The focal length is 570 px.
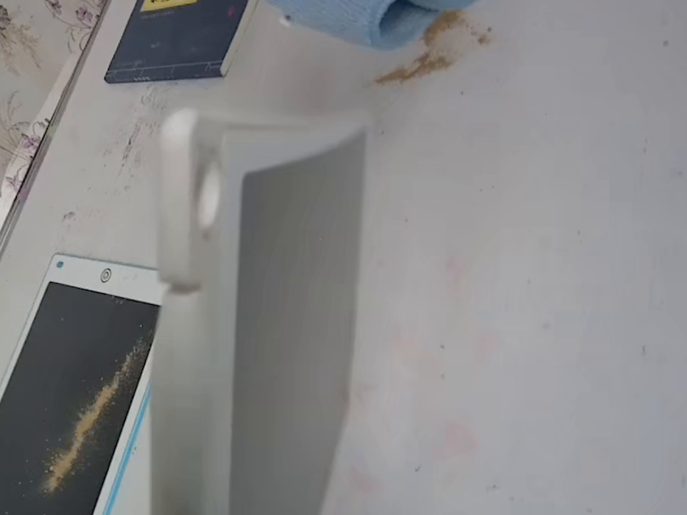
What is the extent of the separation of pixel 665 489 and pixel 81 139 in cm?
58.0

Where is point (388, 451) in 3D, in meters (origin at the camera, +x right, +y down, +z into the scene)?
(0.021, 0.102, 0.341)

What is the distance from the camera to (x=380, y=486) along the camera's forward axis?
1.102 ft

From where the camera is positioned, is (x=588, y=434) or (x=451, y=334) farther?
(x=451, y=334)

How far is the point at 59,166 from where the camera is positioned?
1.998 ft

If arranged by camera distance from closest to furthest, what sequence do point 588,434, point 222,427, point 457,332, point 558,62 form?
point 222,427 < point 588,434 < point 457,332 < point 558,62

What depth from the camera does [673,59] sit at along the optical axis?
0.37 meters

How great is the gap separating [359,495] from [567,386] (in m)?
0.12

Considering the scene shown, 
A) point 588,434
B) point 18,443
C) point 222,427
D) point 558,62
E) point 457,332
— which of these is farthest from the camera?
point 18,443

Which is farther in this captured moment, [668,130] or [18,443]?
[18,443]

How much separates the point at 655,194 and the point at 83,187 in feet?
1.61

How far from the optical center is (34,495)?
429 mm

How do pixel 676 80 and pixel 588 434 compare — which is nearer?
pixel 588 434

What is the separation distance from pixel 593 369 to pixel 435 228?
0.11m

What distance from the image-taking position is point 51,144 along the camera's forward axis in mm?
634

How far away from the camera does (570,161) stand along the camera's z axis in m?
0.37

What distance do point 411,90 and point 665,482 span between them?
0.861 ft

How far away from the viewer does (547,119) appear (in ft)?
1.26

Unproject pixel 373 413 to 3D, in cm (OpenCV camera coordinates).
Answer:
(1.3, 8.5, 35.2)

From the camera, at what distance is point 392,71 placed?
45.0 centimetres

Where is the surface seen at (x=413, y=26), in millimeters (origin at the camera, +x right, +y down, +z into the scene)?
(29, -102, 285)

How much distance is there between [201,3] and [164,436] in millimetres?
589

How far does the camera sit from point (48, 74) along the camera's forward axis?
68.2 cm
